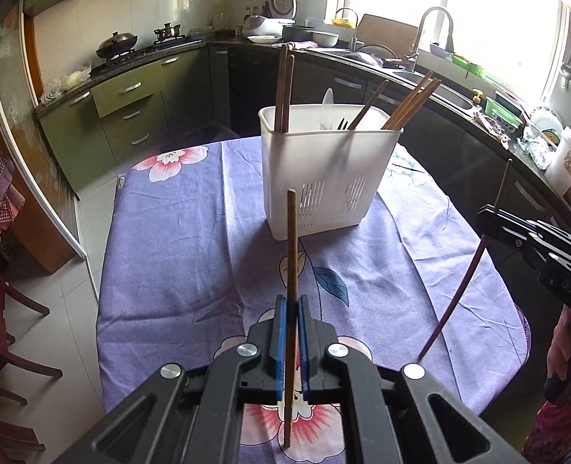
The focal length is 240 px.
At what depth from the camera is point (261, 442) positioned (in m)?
0.165

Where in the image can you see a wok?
(117,46)

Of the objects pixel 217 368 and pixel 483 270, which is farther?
pixel 483 270

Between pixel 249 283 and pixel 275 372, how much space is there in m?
0.208

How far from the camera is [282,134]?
0.189 metres

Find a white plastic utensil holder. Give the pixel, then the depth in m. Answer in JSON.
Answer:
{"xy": [326, 170], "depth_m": 0.235}

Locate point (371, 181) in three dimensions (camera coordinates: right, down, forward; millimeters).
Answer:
(100, -60, 267)

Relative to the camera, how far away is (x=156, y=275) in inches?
10.74

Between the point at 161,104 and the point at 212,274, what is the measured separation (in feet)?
5.481

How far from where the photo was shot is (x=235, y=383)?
0.061 m

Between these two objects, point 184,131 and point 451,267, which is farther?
point 184,131

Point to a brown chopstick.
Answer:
(292, 245)

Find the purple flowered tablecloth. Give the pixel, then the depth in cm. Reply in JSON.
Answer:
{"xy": [182, 241], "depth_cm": 30.7}

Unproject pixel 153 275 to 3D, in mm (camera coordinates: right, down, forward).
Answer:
(-168, 53, 273)

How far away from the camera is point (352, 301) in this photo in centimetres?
26.5

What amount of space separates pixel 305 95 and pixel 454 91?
0.750m

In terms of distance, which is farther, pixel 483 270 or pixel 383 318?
pixel 483 270

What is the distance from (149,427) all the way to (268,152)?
0.713 feet

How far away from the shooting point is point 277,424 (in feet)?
0.582

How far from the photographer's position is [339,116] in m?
0.247

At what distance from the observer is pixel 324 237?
322 millimetres
